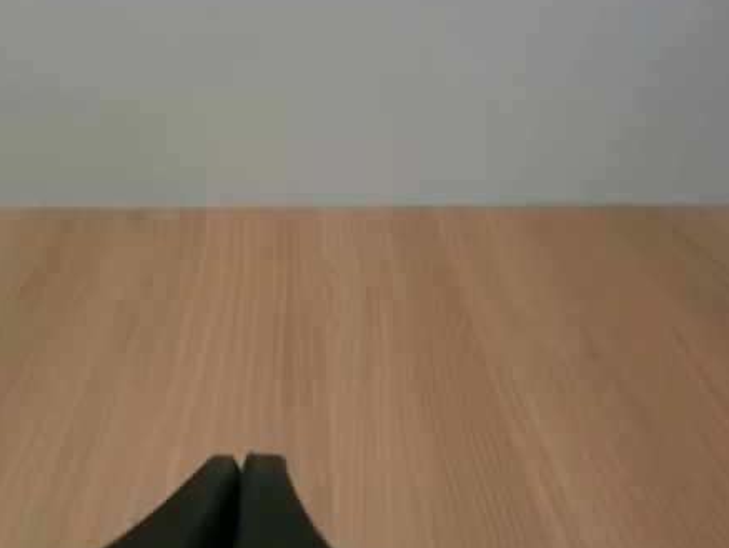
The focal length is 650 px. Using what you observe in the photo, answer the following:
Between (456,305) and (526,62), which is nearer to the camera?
(456,305)

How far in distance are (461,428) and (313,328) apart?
3.97 inches

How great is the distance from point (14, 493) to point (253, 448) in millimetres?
101

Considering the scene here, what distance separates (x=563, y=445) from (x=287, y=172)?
0.874ft

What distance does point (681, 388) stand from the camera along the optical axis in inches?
12.99

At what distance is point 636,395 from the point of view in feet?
1.061

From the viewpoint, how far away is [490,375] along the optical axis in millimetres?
330

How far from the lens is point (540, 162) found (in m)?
0.476

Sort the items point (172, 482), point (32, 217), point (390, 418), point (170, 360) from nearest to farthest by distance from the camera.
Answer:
point (172, 482), point (390, 418), point (170, 360), point (32, 217)

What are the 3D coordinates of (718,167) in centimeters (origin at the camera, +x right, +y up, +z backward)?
(25.7, 7.7, -49.2)

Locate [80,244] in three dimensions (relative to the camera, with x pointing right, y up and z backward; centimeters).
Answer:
(-18.8, 2.0, -41.6)

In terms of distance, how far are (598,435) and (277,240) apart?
0.232m

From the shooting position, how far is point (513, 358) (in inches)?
13.44

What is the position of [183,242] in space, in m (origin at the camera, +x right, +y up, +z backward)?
(-0.121, 0.021, -0.425)

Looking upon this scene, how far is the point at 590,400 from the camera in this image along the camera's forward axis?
0.319 metres

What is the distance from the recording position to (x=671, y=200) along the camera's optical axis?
1.651 feet

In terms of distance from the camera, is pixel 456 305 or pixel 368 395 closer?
pixel 368 395

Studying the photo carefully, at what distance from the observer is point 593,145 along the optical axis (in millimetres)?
473

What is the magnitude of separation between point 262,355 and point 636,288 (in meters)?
0.232

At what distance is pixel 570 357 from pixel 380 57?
221 mm

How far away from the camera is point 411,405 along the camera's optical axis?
1.011 ft

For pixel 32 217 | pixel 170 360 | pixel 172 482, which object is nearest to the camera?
pixel 172 482

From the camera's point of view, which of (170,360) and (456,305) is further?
(456,305)
